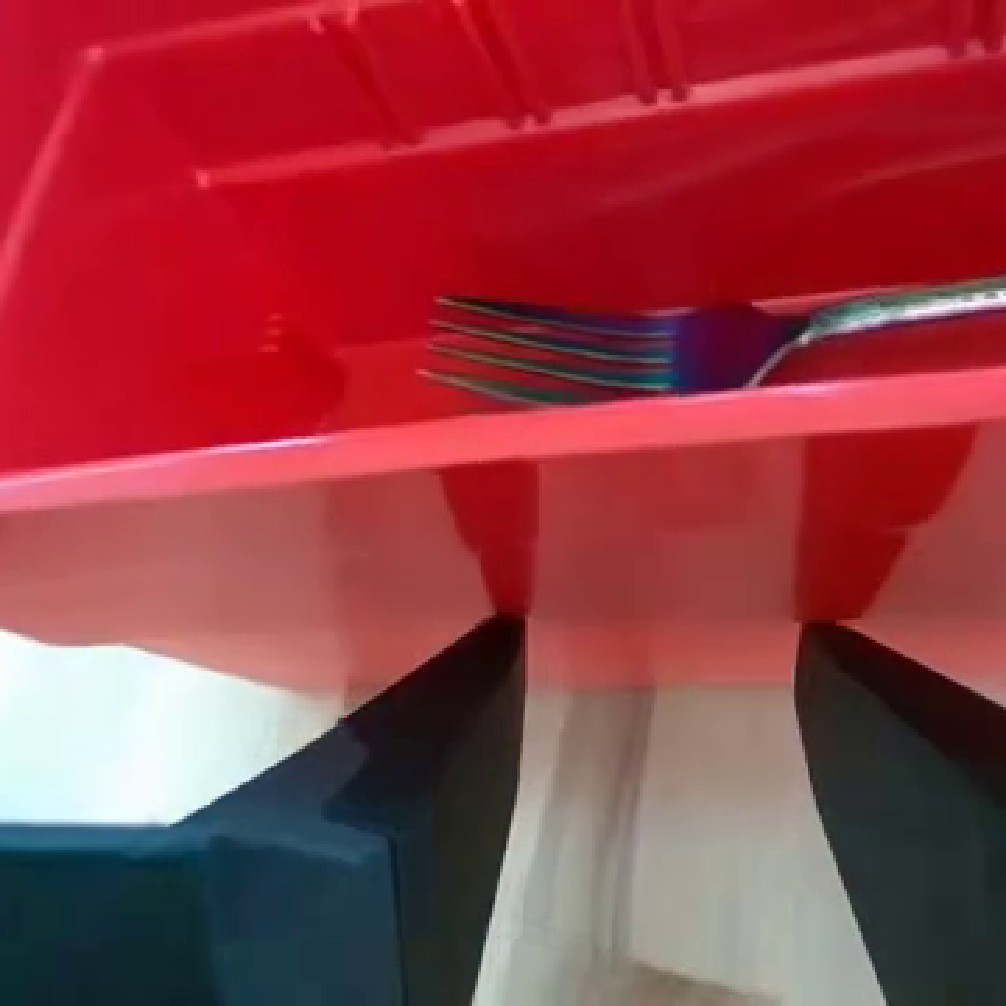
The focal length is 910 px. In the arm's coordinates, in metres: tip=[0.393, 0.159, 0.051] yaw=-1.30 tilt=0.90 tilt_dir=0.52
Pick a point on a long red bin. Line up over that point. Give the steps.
Long red bin: pixel (60, 417)
Where the gripper would land: (659, 671)
Gap right in the image ~ -0.086 m
Gap up in the image ~ 0.042 m
Image right, in the arm's axes = (cos(yaw), sin(yaw)) = (cos(-1.30), sin(-1.30)) = (0.267, -0.964)
Image up, in the arm's axes = (-sin(yaw), cos(yaw)) = (0.964, 0.267)
Move = gap right * image right + gap up * image up = -0.086 * (0.267, -0.964) + 0.042 * (0.964, 0.267) = (0.018, 0.094) m
Target = tip + move = (0.393, 0.159) + (0.018, 0.094) = (0.411, 0.253) m
Length of the move = sqrt(0.018**2 + 0.094**2) = 0.096 m
Lined up already (within 0.02 m)? 0.096 >= 0.02, so no
